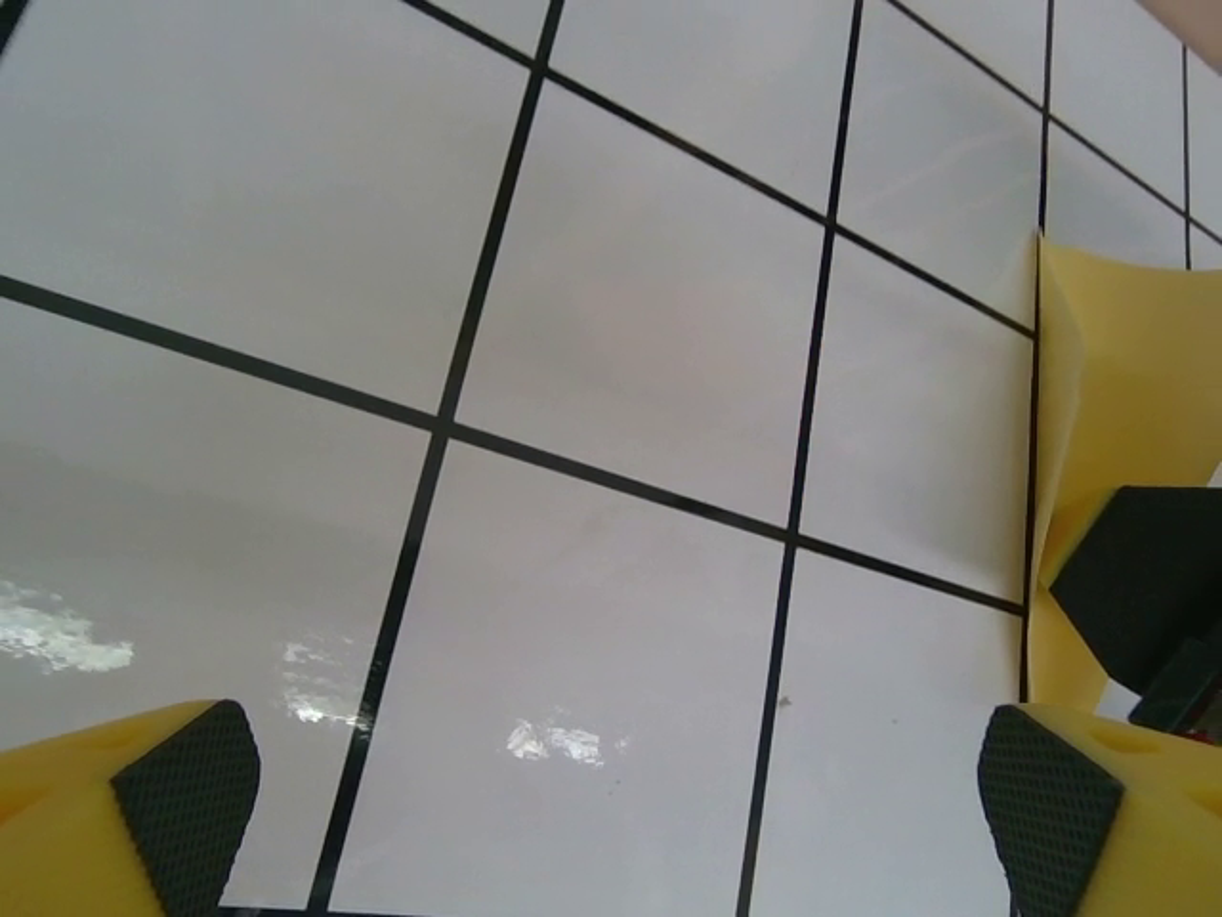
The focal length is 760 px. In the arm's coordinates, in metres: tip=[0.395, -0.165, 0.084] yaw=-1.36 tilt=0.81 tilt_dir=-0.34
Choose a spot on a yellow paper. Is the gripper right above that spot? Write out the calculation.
Yellow paper: pixel (1131, 335)
Going straight down, the gripper lands at: (445, 690)
Error right in the image ≈ 0.238 m
Error up in the image ≈ 0.114 m
Image right, in the arm's axes = (cos(yaw), sin(yaw)) = (cos(-1.36), sin(-1.36)) = (0.209, -0.978)
Image up, in the arm's axes = (-sin(yaw), cos(yaw)) = (0.978, 0.209)
Move = error right * image right + error up * image up = 0.238 * (0.209, -0.978) + 0.114 * (0.978, 0.209) = (0.161, -0.209) m
Goal = tip + move = (0.395, -0.165) + (0.161, -0.209) = (0.556, -0.374) m
Distance to move = sqrt(0.161^2 + (-0.209)^2) = 0.264 m
Lined up (within 0.02 m)? 0.264 >= 0.02, so no
